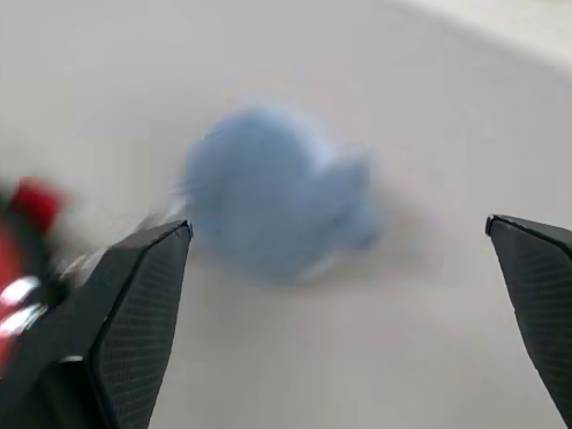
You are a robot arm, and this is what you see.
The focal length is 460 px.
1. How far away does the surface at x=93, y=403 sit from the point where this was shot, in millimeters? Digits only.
62
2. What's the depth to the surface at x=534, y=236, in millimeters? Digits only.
88
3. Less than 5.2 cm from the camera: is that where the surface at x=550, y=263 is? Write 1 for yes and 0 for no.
0
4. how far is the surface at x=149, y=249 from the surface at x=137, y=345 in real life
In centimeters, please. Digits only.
1.6
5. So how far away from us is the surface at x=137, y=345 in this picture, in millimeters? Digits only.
74
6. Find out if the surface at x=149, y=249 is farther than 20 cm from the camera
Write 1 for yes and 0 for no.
0
